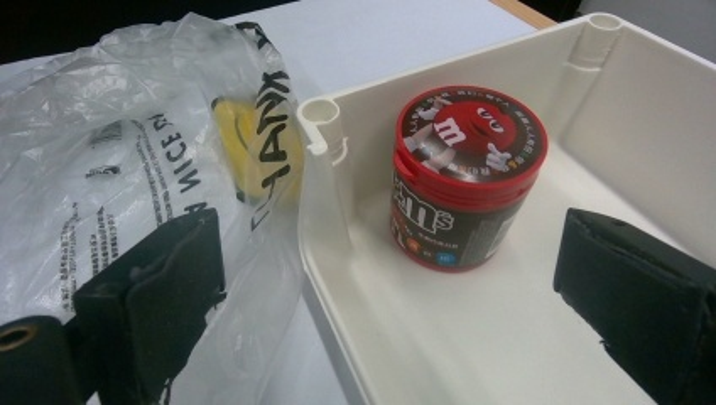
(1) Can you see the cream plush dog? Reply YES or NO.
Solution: NO
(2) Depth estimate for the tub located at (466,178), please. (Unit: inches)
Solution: 5.6 inches
